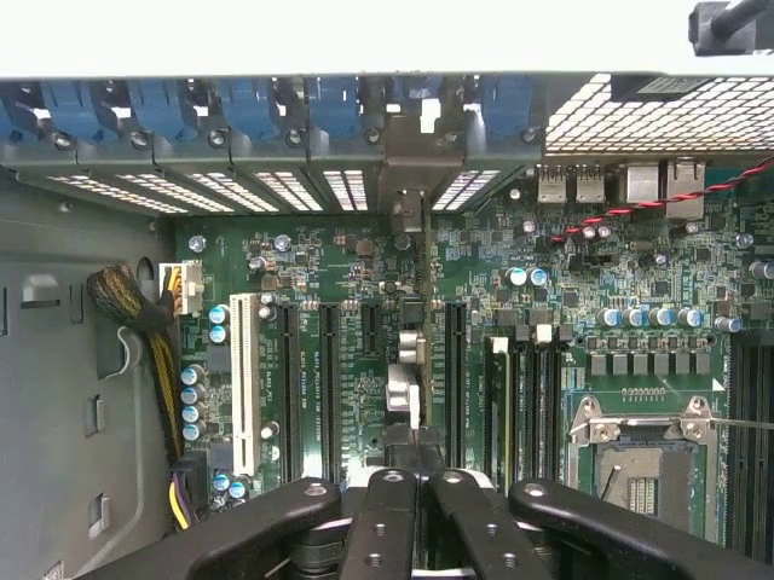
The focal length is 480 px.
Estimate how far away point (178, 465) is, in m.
0.221
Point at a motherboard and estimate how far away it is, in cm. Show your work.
Position in the image: (576, 361)
Edges: (182, 361), (737, 361)
Size in pixels = 737 − 182 = 555 px
Actual size ≈ 27.7 cm
Distance = focal length × actual size ÷ size in pixels = 480 × 27.7 ÷ 555 = 24.0 cm
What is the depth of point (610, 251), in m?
0.235
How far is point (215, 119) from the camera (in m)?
0.120
